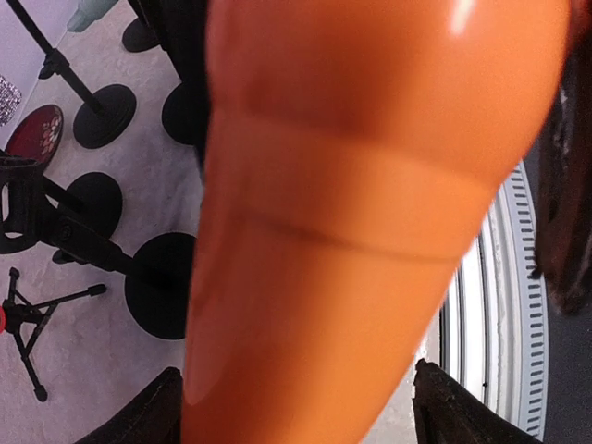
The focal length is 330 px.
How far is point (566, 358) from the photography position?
26.0 centimetres

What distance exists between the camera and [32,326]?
0.326 m

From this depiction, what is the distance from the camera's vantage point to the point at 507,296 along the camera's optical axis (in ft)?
0.968

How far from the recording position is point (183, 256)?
0.328 metres

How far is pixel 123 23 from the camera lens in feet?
1.668

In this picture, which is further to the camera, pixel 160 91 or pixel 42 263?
pixel 160 91

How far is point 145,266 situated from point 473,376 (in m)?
0.339

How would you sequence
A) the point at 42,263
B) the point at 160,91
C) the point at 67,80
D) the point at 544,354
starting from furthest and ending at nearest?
the point at 160,91 → the point at 42,263 → the point at 67,80 → the point at 544,354

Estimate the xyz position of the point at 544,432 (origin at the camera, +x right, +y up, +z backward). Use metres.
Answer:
(0.276, -0.234, -0.236)

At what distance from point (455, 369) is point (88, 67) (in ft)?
2.375

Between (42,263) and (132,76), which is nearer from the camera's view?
(42,263)

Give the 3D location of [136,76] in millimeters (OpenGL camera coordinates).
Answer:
(-257, 234, -444)

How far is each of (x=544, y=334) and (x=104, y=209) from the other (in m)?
0.535

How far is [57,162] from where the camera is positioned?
0.406 meters

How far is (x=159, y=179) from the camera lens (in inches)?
14.77

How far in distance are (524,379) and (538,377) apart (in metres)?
0.021

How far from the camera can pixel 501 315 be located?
0.290 metres

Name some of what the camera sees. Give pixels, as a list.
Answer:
- orange cup [351, 203]
